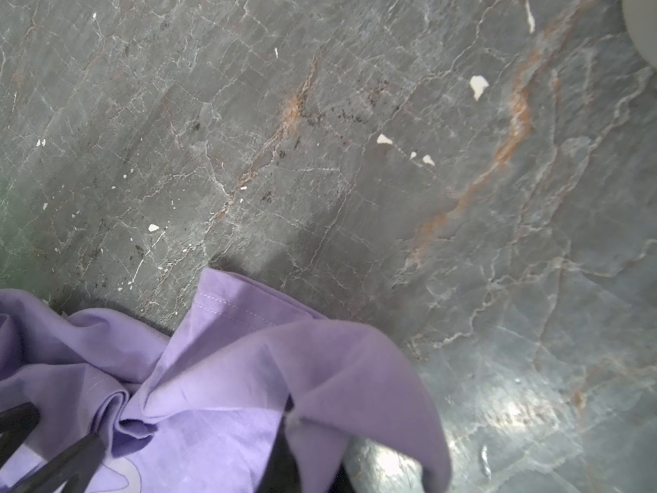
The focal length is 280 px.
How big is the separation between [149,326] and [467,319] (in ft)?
0.63

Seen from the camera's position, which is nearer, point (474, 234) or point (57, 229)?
point (474, 234)

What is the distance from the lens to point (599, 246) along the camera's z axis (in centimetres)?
12.4

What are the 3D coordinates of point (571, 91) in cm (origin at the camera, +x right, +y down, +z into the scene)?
(10.4, -6.3, 12.8)

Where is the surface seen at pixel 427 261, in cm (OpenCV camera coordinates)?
(4.7, 0.7, 13.9)

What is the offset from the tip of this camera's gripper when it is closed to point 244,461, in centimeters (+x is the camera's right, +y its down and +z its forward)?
(-3.9, 6.3, 5.9)

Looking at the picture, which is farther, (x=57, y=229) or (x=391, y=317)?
(x=57, y=229)

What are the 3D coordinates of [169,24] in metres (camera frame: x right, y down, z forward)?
(-0.114, -0.148, 0.188)

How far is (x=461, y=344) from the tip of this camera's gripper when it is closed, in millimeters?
81

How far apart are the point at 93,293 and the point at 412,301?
0.741 ft

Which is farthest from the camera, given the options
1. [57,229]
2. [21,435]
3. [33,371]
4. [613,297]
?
[57,229]

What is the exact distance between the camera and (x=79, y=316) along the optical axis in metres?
0.18

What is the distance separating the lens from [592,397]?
4.80 inches

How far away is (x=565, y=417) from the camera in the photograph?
0.406ft

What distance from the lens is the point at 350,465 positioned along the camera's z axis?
63mm

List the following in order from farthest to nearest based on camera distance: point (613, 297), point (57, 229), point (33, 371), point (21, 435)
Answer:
point (57, 229) > point (33, 371) > point (21, 435) > point (613, 297)

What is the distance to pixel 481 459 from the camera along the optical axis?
130 mm

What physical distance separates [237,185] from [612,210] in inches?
7.09

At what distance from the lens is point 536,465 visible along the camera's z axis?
0.12m

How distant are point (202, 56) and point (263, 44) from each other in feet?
0.15

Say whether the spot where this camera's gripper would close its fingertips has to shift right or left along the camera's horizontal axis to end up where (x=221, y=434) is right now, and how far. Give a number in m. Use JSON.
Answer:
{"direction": "left", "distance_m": 0.054}

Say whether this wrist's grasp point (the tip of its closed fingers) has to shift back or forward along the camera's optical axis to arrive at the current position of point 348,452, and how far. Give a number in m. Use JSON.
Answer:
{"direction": "back", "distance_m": 0.027}

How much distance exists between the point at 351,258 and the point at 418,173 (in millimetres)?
52

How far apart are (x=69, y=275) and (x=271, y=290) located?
0.18 metres

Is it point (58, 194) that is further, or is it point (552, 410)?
point (58, 194)

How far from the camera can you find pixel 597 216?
0.408ft

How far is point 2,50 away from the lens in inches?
9.44
